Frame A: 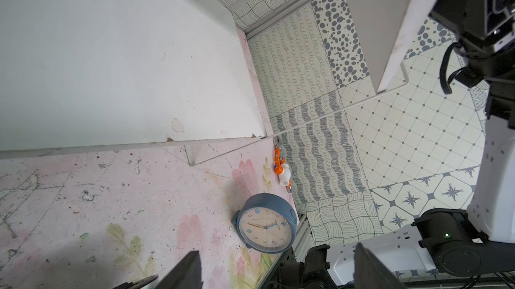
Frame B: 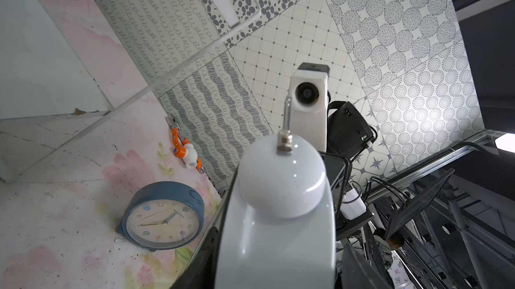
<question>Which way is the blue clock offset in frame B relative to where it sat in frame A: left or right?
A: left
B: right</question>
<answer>A</answer>
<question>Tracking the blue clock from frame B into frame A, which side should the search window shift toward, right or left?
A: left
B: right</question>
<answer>B</answer>
